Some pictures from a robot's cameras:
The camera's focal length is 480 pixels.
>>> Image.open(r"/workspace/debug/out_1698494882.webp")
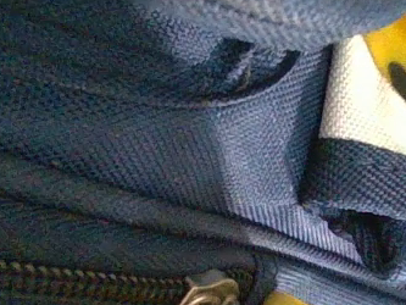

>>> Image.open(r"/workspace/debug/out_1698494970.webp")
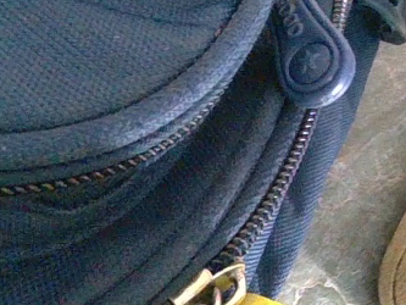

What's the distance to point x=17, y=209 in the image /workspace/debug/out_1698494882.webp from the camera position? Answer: 79 mm
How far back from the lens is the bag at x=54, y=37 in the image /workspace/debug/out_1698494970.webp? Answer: 69 mm
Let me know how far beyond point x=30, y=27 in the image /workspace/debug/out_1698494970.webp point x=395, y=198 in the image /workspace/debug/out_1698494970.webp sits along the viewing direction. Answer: 150 mm
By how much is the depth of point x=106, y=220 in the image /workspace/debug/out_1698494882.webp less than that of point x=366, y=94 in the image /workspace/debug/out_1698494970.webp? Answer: 137 mm
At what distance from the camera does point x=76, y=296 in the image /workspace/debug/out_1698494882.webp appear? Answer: 81 mm
